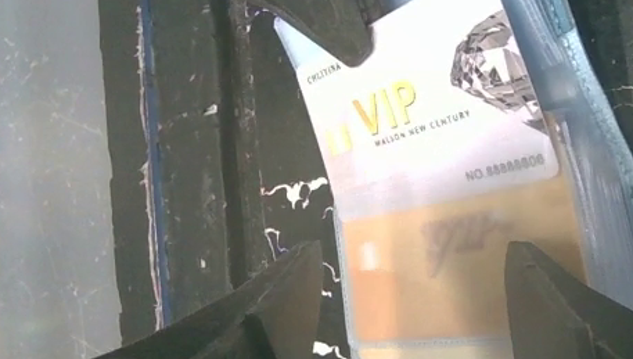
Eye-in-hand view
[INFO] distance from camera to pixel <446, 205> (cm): 16.7
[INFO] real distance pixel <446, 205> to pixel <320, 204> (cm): 8.3
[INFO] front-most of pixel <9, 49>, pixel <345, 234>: pixel <345, 234>
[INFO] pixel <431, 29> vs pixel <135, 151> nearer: pixel <431, 29>
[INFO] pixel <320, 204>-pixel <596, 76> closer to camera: pixel <596, 76>
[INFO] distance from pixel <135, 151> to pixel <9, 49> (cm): 26.4
